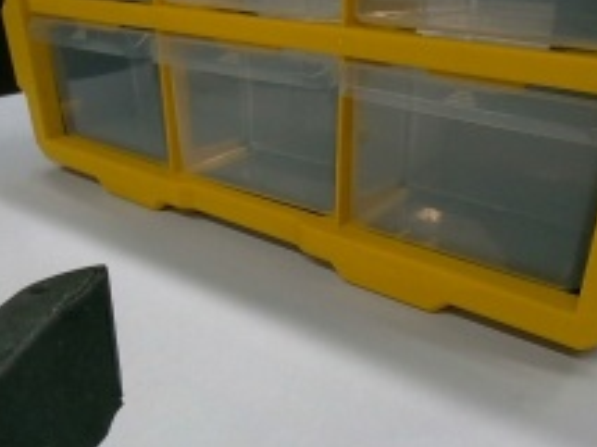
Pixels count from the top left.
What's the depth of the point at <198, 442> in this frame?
Roughly 206 millimeters.

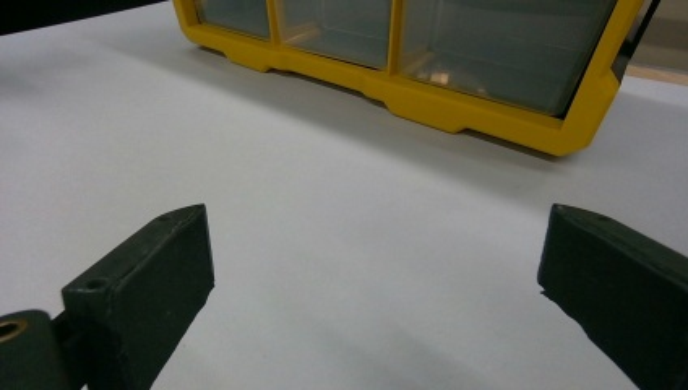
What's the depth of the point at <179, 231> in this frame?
Roughly 74 millimeters.

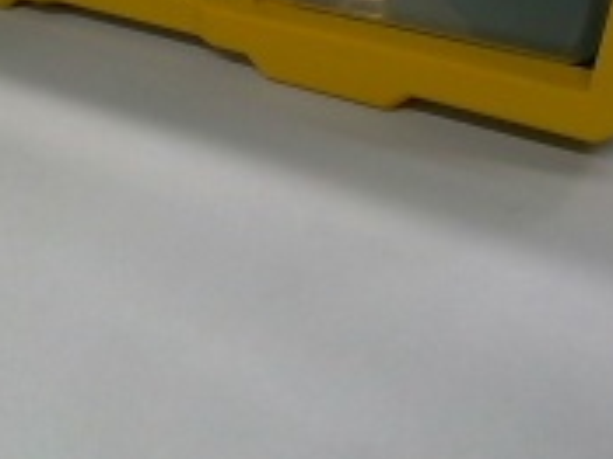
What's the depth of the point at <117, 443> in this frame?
Roughly 163 millimeters.

